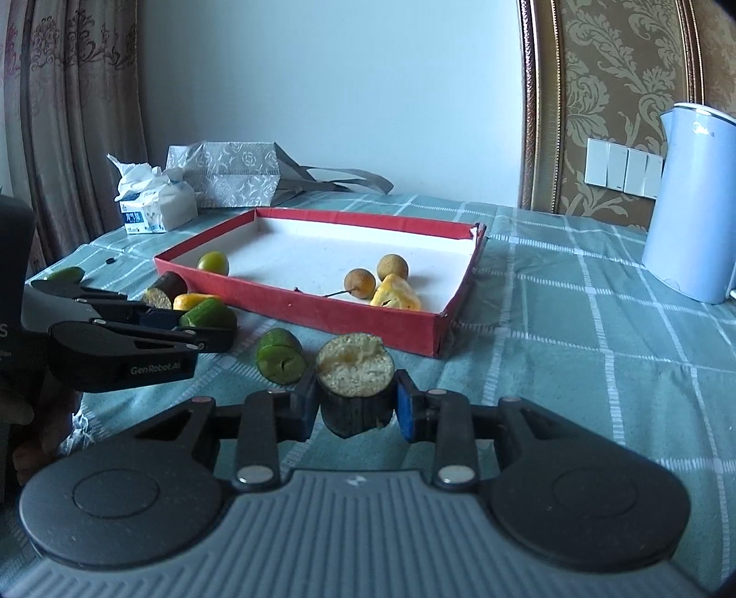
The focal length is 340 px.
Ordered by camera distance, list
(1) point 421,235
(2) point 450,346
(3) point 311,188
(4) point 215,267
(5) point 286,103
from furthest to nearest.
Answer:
(5) point 286,103 > (3) point 311,188 > (1) point 421,235 > (4) point 215,267 > (2) point 450,346

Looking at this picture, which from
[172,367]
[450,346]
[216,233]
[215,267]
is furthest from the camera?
[216,233]

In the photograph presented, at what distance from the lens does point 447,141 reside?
27.12 inches

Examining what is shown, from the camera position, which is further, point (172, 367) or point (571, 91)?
point (571, 91)

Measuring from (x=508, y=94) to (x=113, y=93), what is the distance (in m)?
1.243

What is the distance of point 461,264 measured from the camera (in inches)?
13.58

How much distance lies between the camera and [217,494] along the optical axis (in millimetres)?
48

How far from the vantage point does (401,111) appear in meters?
0.697

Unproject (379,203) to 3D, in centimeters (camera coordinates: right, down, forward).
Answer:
(4.2, -15.4, 57.5)

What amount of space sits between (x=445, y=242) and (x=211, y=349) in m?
0.271

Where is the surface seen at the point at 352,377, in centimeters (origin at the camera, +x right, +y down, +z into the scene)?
(-0.1, 3.2, 12.5)

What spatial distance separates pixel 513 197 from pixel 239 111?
0.775 meters

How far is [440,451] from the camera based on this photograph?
0.065 metres

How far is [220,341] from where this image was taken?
0.748 feet

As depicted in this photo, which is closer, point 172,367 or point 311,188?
point 172,367

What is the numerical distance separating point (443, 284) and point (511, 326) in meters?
0.082

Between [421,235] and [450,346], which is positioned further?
[421,235]

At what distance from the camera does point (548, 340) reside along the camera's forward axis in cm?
23.4

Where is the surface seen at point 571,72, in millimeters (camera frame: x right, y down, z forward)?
(400, -407, 441)

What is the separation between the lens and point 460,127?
0.661 m

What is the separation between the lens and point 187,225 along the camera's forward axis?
0.554m

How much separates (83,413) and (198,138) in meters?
1.031

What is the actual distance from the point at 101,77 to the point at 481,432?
4.262 ft
